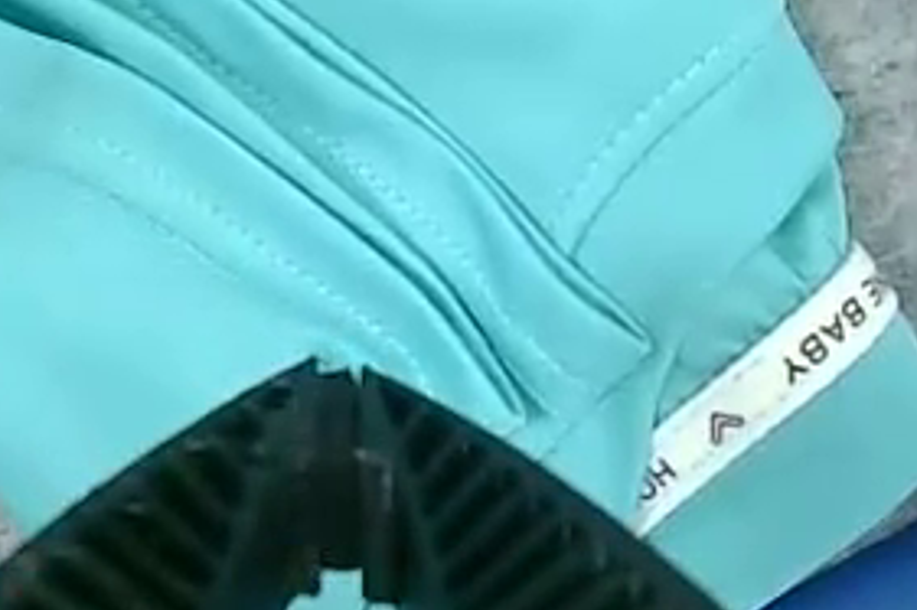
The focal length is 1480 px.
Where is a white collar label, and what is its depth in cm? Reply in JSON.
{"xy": [761, 396], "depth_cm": 18.7}
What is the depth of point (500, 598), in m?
0.103
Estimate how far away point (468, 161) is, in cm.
18.8
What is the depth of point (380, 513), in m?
0.120
